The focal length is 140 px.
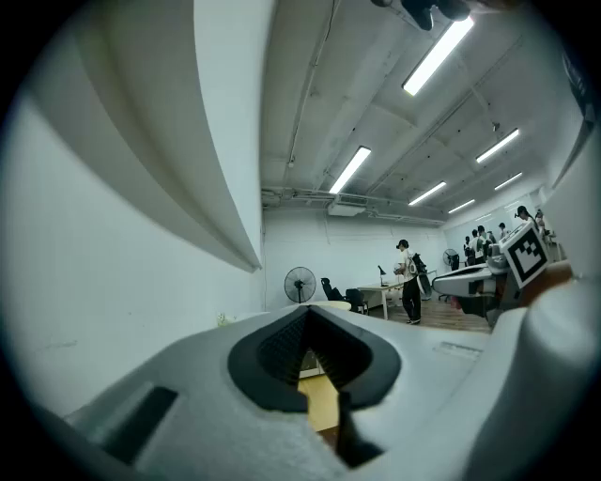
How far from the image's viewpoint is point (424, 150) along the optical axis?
230.9cm

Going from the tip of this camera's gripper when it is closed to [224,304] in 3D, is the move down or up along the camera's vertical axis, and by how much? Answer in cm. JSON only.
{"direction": "down", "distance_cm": 39.9}

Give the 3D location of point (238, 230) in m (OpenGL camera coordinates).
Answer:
(-0.401, 0.036, -0.803)

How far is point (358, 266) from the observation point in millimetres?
3684

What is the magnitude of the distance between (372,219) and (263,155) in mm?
3774

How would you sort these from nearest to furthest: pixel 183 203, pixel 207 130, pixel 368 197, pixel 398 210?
pixel 207 130, pixel 183 203, pixel 368 197, pixel 398 210

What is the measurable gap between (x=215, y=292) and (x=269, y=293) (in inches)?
100.67

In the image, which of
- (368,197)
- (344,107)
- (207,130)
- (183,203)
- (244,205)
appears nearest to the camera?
(207,130)

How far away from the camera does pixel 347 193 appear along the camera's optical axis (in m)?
3.191

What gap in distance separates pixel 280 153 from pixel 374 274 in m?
3.710

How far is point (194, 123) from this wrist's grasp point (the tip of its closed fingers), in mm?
378

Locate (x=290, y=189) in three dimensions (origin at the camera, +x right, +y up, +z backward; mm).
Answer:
(-315, 1032, -2996)

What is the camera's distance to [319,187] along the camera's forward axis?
3113mm

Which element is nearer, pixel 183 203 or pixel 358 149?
pixel 183 203

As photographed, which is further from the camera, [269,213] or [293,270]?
[269,213]

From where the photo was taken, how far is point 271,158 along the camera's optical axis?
7.238 ft

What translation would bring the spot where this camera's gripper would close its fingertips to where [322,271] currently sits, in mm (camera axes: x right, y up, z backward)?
(428, -808, -3363)

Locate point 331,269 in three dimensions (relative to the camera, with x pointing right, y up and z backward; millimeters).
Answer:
(683, -831, -3532)

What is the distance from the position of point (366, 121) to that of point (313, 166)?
1.277m

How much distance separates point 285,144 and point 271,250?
235.0 cm

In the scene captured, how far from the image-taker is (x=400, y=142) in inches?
85.25

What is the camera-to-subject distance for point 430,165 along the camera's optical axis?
2.711 metres

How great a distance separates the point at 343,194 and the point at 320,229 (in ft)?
3.695

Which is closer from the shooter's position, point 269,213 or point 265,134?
point 265,134

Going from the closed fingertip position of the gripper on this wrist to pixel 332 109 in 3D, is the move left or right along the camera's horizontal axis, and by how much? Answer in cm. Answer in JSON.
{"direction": "right", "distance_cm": 38.0}

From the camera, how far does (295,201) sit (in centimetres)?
390.3

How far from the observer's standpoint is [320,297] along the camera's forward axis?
126.27 inches
